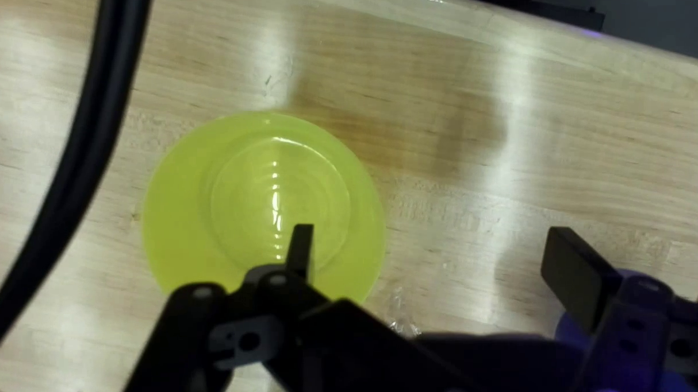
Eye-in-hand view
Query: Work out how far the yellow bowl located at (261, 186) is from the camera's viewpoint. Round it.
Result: about 24 centimetres
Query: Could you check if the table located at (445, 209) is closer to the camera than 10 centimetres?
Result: nope
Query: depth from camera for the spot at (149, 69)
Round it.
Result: about 23 centimetres
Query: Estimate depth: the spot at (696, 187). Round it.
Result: about 24 centimetres
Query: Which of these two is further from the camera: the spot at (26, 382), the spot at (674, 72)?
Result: the spot at (26, 382)
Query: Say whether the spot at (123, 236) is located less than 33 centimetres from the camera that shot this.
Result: yep
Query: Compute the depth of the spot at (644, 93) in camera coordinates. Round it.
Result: about 23 centimetres
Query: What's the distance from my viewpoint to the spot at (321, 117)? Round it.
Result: about 24 centimetres
